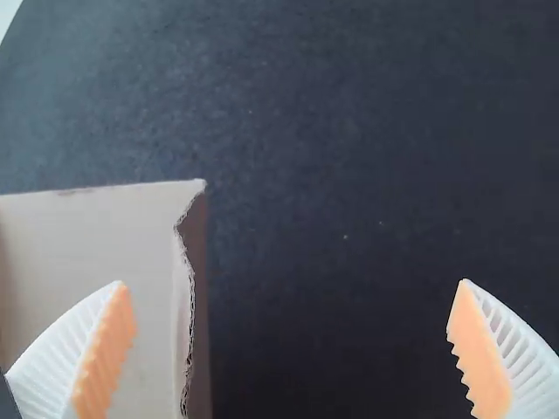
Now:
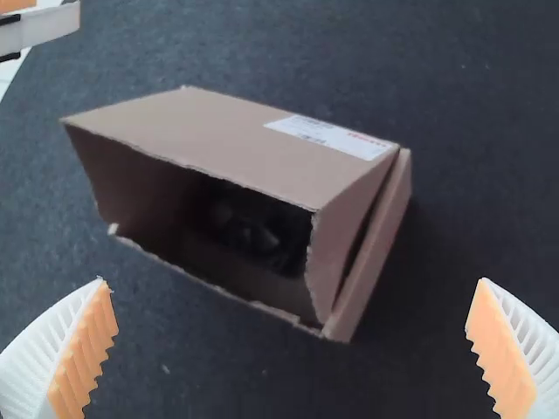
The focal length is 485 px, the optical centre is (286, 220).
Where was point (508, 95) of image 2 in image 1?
[422, 260]
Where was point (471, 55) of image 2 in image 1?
[355, 209]
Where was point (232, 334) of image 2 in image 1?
out of view
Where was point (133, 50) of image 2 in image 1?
out of view
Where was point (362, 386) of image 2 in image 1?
out of view
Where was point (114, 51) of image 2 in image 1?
out of view
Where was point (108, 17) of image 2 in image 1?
out of view
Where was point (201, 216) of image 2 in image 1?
out of view
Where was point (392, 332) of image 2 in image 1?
out of view
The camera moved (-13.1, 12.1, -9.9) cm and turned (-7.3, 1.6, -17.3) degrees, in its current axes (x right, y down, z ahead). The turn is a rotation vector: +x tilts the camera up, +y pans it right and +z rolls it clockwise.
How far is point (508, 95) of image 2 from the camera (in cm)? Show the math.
Match in image 1: (422, 260)
Lens distortion: too large to triangulate
Estimated depth ≈ 37.1 cm
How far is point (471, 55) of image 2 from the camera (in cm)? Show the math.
Match in image 1: (355, 209)
Lens distortion: too large to triangulate
Estimated depth ≈ 39.1 cm
